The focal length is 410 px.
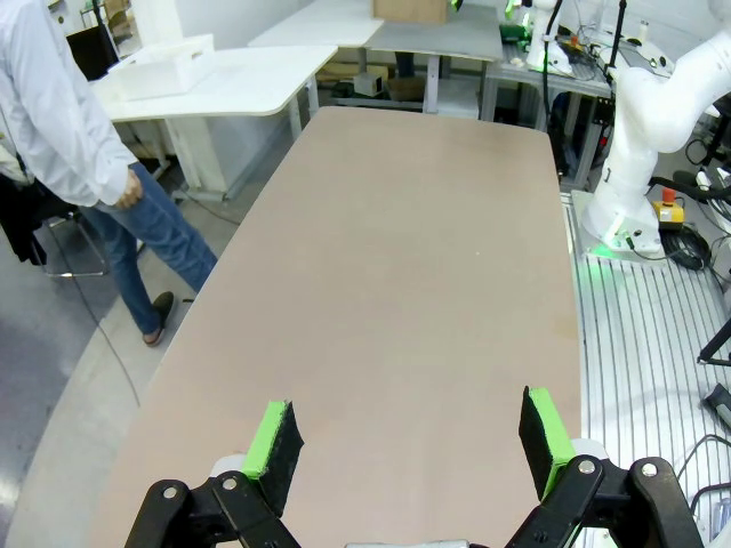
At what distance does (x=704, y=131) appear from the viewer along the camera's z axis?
2.759 m

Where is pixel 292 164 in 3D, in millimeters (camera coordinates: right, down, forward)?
(-162, -256, 877)

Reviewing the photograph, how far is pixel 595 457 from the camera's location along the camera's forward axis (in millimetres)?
88

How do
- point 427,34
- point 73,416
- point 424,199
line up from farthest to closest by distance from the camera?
point 427,34
point 73,416
point 424,199

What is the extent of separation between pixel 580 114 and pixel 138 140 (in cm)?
297.2

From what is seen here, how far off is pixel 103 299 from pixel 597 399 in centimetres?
210.9

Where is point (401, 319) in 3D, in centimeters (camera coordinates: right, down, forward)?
(5.1, 5.5, 60.0)

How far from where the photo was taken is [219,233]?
2.117 metres

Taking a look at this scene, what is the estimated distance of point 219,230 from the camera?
2.135 metres

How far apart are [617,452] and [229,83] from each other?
149.1 cm

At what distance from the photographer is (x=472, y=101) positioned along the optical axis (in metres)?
2.098

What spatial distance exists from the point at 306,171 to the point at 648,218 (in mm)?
800

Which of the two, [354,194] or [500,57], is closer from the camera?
[354,194]

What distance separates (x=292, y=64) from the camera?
133.9 centimetres

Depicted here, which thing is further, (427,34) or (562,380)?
(427,34)

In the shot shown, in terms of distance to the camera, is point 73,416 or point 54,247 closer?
point 73,416

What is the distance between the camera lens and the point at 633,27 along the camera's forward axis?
228.9cm

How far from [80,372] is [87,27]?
1.972 m

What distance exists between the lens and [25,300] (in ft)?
5.990

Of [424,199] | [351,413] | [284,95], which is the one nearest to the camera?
[351,413]

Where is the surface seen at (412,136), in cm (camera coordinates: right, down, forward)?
(10.9, -34.2, 93.4)

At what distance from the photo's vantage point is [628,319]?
74.2 centimetres

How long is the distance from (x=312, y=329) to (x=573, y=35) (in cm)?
252.2
